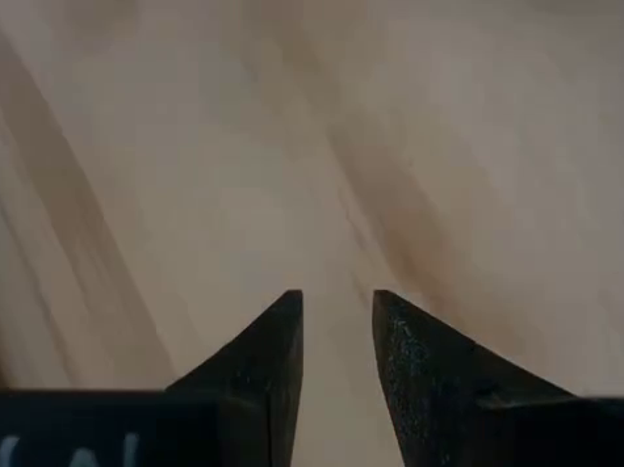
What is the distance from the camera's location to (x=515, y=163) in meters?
0.163

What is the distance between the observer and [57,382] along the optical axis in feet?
0.629

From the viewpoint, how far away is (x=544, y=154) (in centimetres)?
16.1

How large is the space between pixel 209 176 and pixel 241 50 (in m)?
0.057

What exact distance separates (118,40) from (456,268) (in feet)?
0.604

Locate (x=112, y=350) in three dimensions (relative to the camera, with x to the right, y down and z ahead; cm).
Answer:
(-8.9, 5.3, 18.8)

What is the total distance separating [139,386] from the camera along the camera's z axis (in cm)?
18.4

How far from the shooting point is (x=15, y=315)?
0.199 m

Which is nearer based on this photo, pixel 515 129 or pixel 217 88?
pixel 515 129

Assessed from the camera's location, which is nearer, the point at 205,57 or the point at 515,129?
the point at 515,129

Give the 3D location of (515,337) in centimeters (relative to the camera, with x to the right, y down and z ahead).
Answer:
(7.6, 3.9, 15.8)

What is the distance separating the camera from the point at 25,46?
8.24 inches

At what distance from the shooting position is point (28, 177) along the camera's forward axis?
204 mm

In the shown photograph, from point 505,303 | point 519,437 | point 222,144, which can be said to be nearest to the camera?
point 519,437

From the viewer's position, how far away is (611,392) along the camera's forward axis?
151mm

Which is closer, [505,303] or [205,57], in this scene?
[505,303]

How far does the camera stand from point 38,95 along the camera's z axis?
206 millimetres

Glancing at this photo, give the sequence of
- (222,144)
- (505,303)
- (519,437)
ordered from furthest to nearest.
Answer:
(222,144) > (505,303) > (519,437)

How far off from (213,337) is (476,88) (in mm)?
147

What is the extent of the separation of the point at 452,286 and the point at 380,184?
4.9cm

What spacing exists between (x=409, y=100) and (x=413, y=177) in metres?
0.032

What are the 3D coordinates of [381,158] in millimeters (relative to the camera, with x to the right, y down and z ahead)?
(28, -30, 172)

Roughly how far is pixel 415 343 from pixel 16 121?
22.4cm
